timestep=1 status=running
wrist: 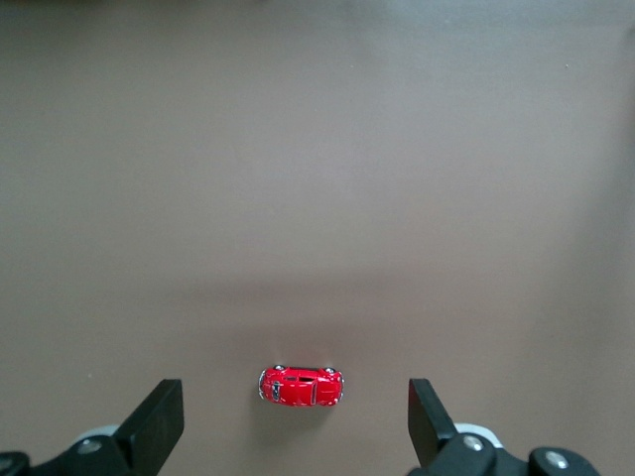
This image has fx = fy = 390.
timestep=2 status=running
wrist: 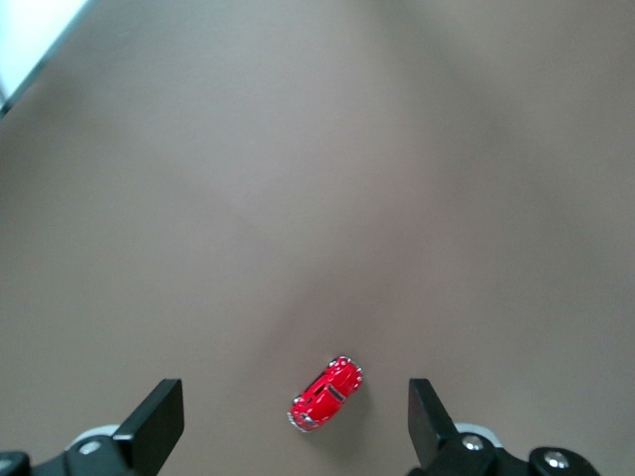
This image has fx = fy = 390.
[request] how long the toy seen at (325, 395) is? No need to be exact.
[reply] 11 centimetres, roughly.
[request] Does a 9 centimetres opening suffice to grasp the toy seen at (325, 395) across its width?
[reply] yes
